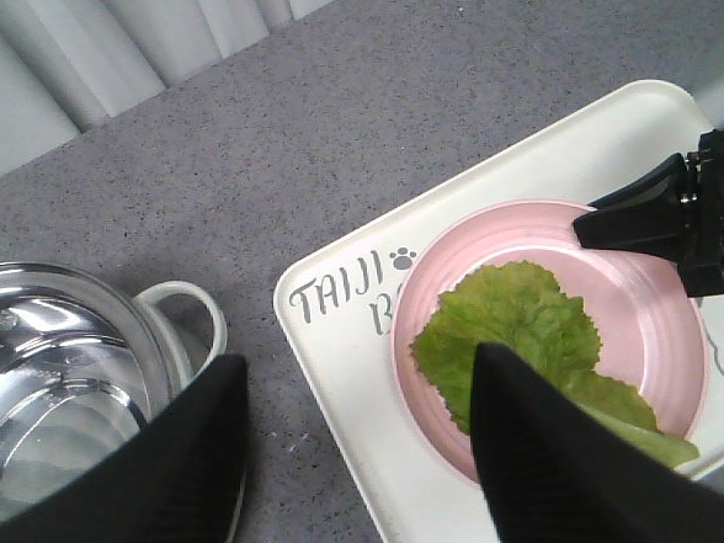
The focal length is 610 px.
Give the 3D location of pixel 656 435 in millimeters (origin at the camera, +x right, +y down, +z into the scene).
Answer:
(177, 98, 378)

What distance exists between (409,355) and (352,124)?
23.0cm

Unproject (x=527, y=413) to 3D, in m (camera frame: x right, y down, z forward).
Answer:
(0.024, 0.021, 0.091)

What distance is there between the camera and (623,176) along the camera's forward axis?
1.577 feet

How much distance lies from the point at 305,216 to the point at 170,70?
23.0cm

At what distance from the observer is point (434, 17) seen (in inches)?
23.19

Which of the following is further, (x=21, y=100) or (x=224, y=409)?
(x=21, y=100)

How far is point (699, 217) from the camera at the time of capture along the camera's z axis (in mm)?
335

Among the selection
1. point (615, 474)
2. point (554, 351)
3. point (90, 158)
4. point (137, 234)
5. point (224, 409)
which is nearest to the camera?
point (615, 474)

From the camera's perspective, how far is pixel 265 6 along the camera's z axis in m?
0.596

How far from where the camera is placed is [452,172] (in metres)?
0.511

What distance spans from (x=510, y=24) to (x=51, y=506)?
590 millimetres

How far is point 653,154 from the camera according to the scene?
48.4 cm

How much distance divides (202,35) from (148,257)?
0.230 m

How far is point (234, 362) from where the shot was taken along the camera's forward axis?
110 millimetres

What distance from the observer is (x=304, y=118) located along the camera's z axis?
22.10 inches

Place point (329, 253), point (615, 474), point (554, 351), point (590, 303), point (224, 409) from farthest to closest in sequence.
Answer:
point (329, 253) → point (590, 303) → point (554, 351) → point (224, 409) → point (615, 474)

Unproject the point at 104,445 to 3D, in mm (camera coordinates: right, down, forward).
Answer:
(-181, 121, 436)

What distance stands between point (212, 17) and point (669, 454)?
1.683 feet

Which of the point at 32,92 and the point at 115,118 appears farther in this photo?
the point at 115,118

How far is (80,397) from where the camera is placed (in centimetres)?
44.2

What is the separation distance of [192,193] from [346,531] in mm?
309

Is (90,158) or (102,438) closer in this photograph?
(102,438)
